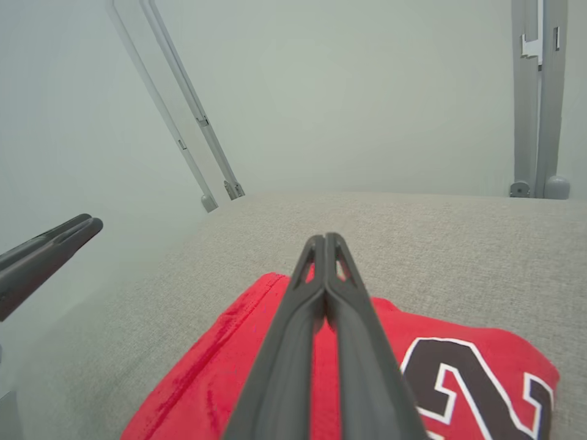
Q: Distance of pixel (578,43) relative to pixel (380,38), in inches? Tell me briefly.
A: Just about 13.1 in.
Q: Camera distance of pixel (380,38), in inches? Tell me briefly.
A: Depth: 23.5 in.
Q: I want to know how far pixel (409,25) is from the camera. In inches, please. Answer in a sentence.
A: I'd say 21.7 in.
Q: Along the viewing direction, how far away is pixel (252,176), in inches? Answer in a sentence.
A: Its depth is about 44.9 in.
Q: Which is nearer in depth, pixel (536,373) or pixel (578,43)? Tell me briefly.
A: Pixel (536,373).
